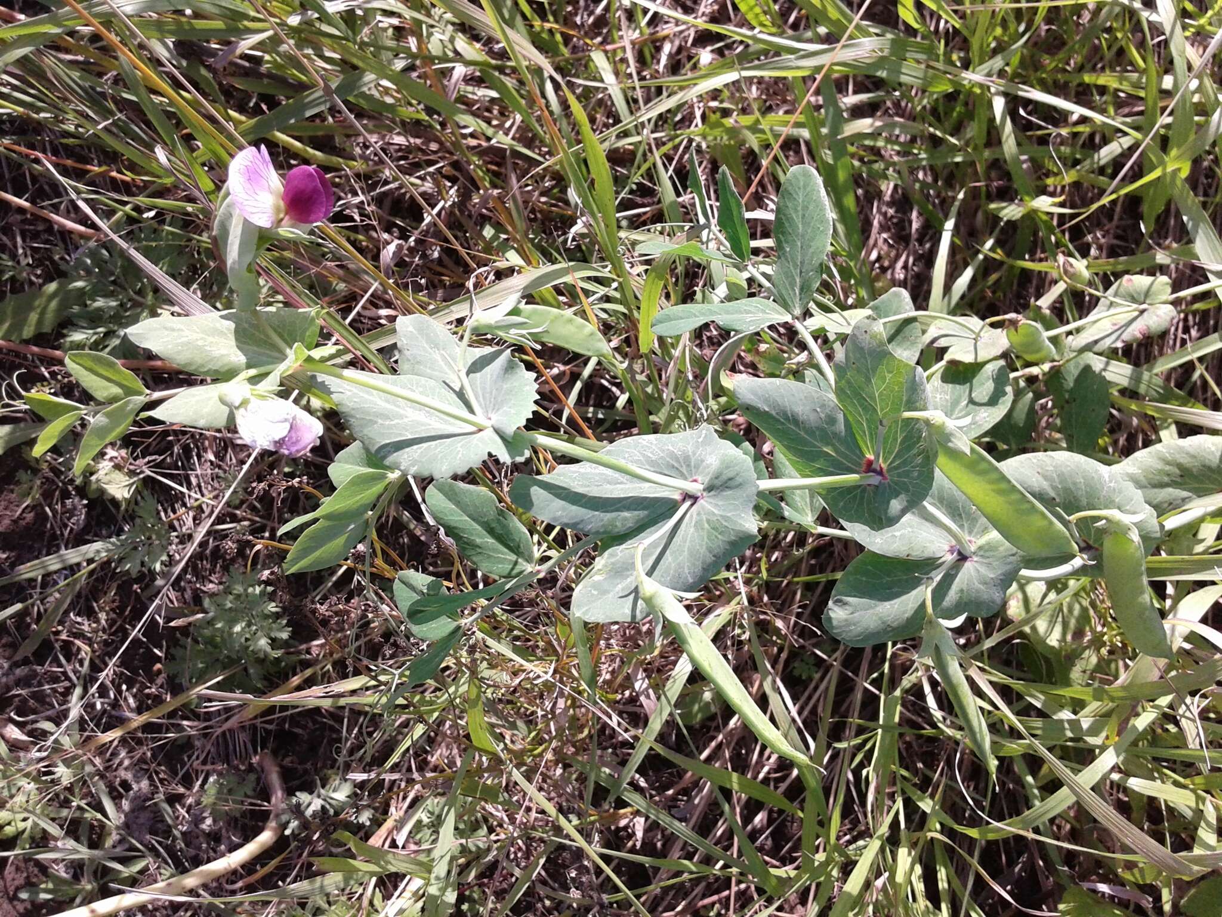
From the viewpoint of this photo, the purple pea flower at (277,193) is 10.8 in away.
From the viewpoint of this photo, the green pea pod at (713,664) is 10.6 in away.
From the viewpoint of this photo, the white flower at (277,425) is 10.0 in away.
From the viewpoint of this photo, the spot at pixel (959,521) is 12.8 in away.
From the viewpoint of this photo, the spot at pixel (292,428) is 10.3 in away.
